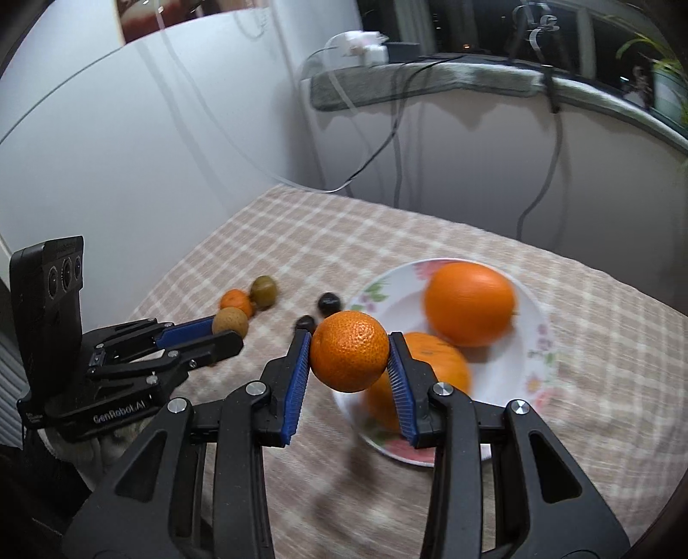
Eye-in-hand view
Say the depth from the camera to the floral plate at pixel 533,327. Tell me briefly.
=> Roughly 7 inches.
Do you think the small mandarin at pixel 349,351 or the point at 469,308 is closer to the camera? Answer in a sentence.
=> The small mandarin at pixel 349,351 is nearer.
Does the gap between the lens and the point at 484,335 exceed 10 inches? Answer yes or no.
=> No
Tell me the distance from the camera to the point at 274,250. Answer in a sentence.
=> The depth is 14 inches.
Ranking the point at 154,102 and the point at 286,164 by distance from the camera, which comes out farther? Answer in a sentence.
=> The farther one is the point at 286,164.
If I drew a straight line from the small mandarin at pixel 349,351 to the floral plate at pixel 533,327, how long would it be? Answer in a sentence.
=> It comes to 7 inches.
